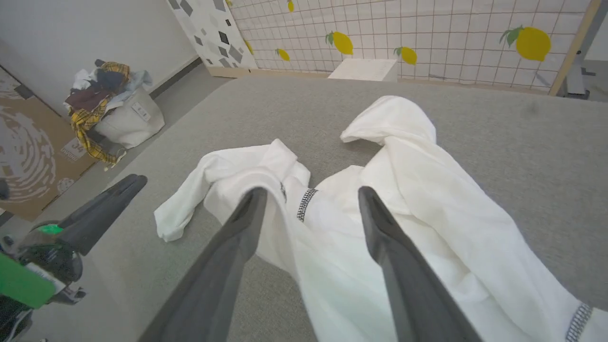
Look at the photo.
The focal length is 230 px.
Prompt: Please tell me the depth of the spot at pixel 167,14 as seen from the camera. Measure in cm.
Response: 168.8 cm

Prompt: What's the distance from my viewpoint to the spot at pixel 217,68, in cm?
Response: 158.2 cm

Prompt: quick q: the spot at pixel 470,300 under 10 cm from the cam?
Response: no

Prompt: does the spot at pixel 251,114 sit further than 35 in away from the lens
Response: no

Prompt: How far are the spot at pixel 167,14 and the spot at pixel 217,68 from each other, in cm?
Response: 63.3 cm

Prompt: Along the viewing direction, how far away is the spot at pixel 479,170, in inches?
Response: 9.0 in

